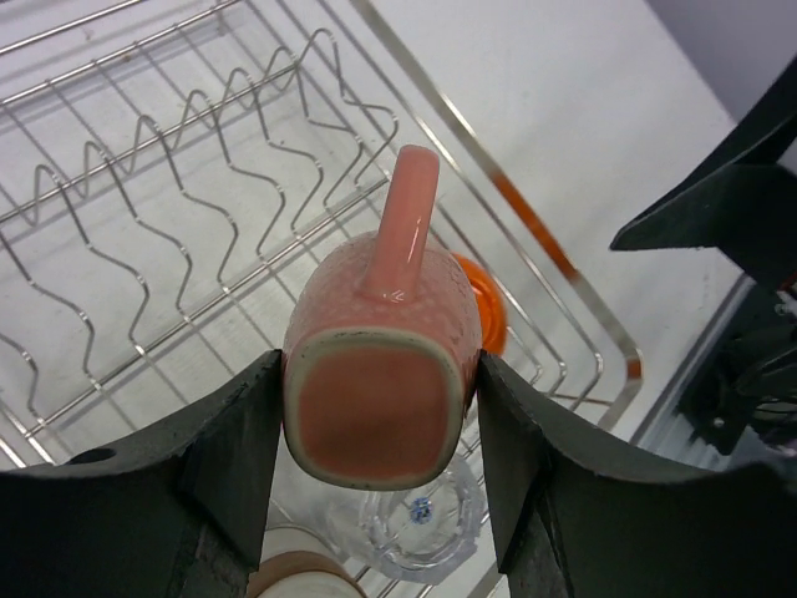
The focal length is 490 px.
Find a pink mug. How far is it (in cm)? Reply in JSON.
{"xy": [382, 336], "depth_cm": 11.2}
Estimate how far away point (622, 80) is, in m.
0.52
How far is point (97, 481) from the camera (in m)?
0.05
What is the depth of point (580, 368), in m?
0.43
